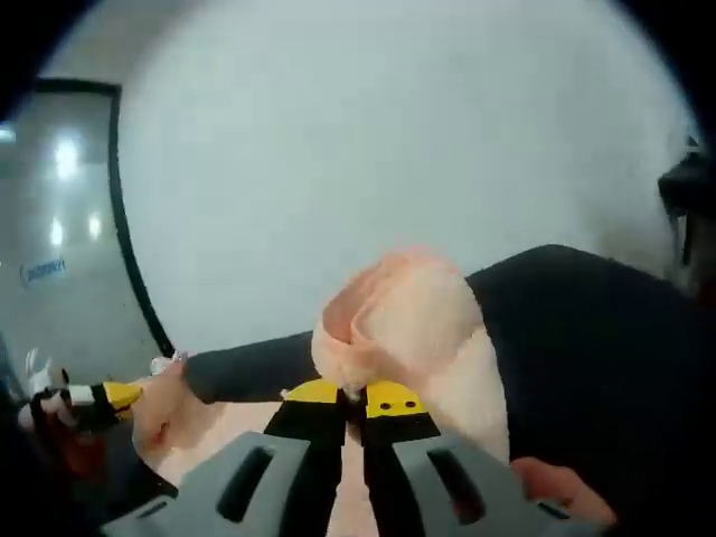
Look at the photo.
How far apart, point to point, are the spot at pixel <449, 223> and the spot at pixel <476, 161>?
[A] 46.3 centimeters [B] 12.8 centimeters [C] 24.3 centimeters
B
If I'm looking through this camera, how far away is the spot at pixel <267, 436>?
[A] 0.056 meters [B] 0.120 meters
A
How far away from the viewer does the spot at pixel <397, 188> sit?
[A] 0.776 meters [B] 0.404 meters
B
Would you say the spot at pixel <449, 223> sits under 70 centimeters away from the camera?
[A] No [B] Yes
B
